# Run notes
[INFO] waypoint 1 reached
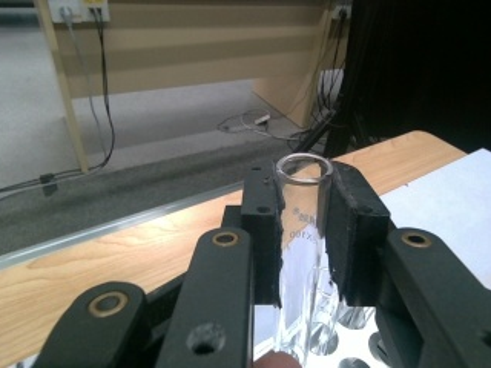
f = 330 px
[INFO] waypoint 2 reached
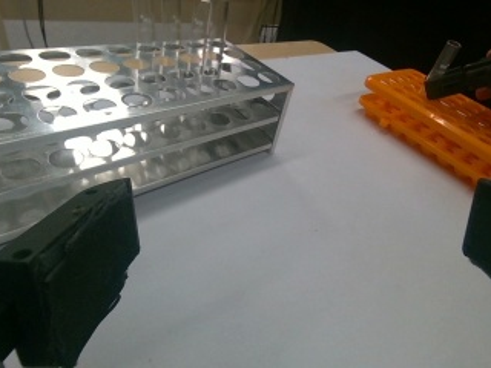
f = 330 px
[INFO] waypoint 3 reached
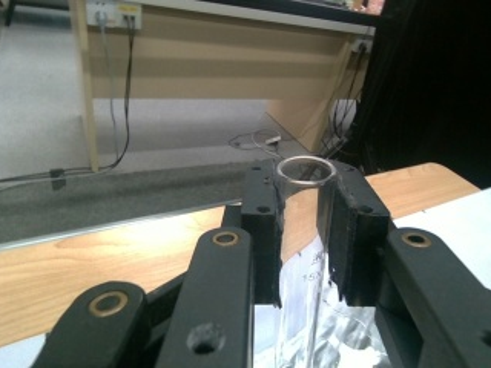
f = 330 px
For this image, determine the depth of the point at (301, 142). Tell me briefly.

Depth: 6.5 feet.

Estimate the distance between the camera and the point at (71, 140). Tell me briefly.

5.4 feet from the camera.

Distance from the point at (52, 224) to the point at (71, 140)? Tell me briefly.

Straight line: 1.9 feet.

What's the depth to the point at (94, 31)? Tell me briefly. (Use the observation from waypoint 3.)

The depth is 3.8 feet.

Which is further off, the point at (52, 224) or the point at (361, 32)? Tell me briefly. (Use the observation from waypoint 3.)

Looks like the point at (361, 32).

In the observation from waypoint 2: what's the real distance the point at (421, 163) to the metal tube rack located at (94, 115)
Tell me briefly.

Straight line: 1.1 feet.

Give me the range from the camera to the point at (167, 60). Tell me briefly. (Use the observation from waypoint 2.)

The depth is 0.9 feet.

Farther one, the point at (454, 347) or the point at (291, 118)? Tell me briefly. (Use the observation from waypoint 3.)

The point at (291, 118).

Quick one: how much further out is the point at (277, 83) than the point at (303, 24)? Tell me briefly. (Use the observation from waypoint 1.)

The gap is 1.5 feet.

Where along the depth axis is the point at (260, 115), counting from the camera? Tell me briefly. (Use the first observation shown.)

Depth: 6.6 feet.

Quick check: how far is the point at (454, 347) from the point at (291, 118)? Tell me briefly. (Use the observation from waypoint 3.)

Best guess: 6.8 feet.

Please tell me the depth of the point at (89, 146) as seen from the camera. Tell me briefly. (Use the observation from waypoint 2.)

It's 0.7 feet away.

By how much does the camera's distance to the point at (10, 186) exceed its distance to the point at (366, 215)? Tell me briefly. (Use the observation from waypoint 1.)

Looks like 4.3 feet.

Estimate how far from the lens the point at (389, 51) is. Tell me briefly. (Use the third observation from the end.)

Around 4.2 feet.

